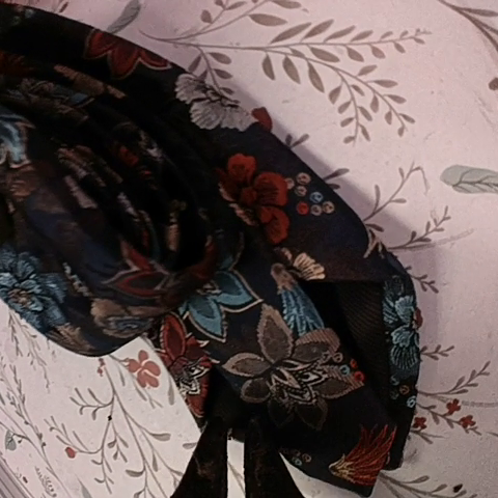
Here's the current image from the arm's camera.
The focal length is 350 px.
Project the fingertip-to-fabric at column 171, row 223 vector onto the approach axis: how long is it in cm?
1.2 cm.

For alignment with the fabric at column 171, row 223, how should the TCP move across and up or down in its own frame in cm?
Left: 1.4 cm, up: 5.8 cm.

